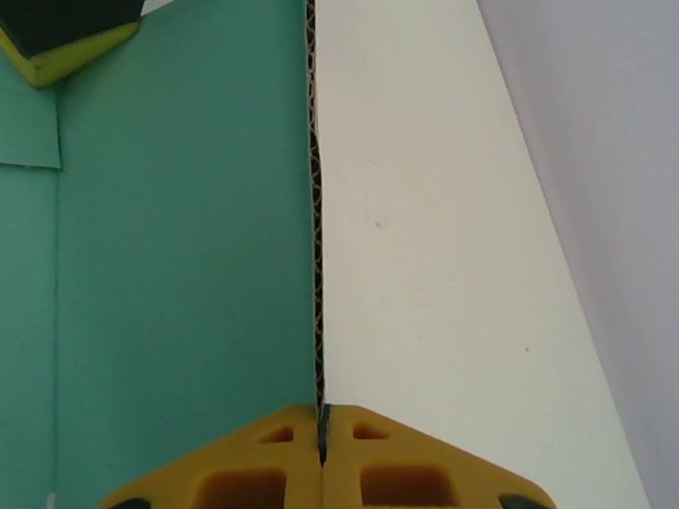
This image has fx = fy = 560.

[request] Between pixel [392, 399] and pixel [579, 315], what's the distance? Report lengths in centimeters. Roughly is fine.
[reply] 27 cm
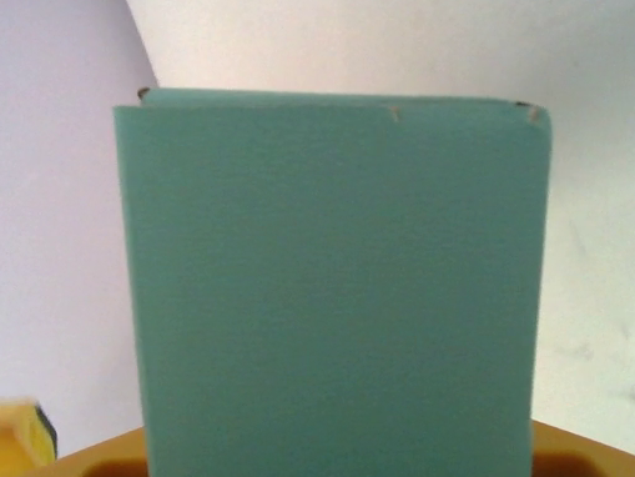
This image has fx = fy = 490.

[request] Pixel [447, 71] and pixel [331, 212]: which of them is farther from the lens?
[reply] pixel [447, 71]
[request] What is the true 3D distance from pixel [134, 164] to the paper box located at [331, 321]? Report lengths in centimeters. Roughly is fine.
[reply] 3 cm
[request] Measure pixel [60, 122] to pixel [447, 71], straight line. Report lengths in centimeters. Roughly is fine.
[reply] 58 cm
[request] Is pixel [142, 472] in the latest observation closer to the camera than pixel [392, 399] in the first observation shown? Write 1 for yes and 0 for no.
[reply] 1
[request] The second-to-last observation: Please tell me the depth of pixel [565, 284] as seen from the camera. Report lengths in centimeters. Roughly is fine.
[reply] 48 cm
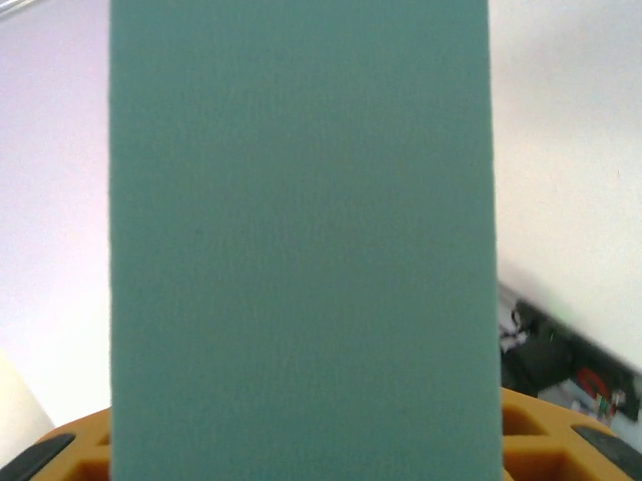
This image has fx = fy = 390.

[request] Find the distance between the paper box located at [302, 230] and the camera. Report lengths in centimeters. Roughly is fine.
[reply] 5 cm
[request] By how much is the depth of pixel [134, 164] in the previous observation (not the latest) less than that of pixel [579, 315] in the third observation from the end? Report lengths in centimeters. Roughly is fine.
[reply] 44 cm
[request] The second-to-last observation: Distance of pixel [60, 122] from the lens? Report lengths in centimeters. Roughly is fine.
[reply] 63 cm
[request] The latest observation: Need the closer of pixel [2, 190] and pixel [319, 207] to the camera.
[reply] pixel [319, 207]
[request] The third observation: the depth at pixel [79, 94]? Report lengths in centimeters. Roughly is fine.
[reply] 60 cm
